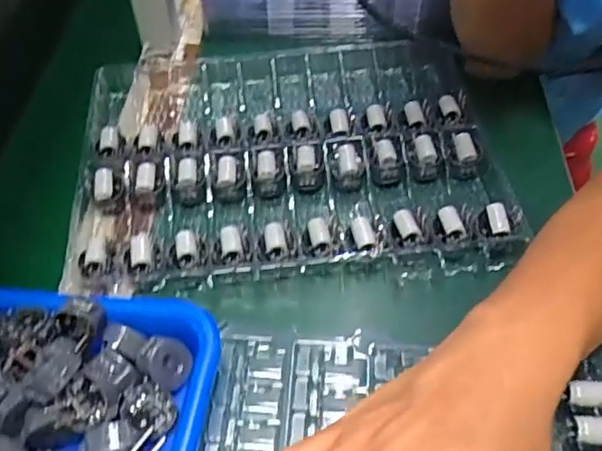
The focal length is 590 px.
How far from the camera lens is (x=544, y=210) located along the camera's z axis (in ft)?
2.046

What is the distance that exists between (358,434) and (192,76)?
35.2 cm

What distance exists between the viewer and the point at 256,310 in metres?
0.367

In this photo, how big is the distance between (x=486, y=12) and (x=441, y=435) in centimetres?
32.6

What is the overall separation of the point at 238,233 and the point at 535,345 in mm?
186

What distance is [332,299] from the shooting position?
1.221 ft

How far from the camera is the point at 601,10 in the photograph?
1.329ft

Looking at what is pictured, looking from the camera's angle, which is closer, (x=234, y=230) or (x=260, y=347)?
(x=260, y=347)

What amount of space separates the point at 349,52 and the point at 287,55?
0.052 metres

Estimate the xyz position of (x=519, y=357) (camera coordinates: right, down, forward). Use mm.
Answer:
(91, 56, 246)

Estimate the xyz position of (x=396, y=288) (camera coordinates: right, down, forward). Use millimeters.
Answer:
(59, 39, 367)

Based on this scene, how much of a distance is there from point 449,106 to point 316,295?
0.174 metres

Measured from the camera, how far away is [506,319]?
26.5cm

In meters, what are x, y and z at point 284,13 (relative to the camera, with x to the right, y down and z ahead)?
(-0.014, -0.181, 0.512)

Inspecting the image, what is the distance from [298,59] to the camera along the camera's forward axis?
484 millimetres

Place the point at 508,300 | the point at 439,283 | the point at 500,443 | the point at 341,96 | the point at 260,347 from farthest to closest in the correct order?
the point at 341,96 → the point at 439,283 → the point at 260,347 → the point at 508,300 → the point at 500,443

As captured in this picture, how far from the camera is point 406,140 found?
42.2 cm

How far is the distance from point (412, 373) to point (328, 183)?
18.2 cm

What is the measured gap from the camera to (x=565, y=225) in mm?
329

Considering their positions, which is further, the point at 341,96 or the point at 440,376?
the point at 341,96

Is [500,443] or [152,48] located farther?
[152,48]

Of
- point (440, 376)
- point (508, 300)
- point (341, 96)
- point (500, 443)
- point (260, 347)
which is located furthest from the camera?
point (341, 96)

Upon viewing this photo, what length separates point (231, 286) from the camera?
368mm
